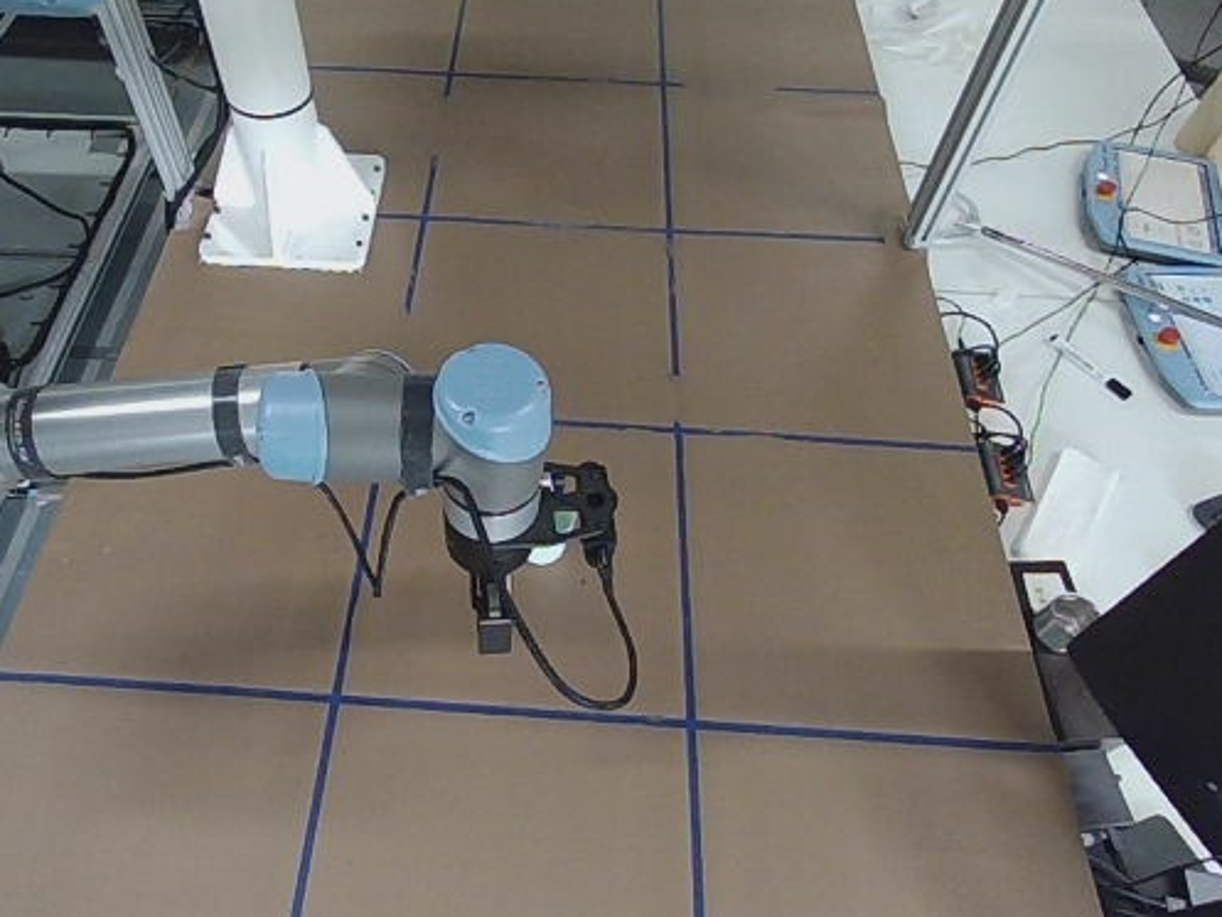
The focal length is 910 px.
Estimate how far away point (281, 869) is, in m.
0.92
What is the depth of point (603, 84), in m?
1.70
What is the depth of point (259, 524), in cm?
115.2
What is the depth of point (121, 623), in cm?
107.4
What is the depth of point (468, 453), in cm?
58.8
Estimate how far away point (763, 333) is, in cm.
134.3
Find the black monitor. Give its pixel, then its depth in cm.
(1201, 665), 82.2 cm
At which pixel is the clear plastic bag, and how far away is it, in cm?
(915, 20), 196.0 cm
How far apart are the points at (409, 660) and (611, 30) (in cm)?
134.8
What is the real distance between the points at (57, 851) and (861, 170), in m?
1.53
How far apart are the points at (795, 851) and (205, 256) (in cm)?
115.5
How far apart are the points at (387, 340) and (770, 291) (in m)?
0.59
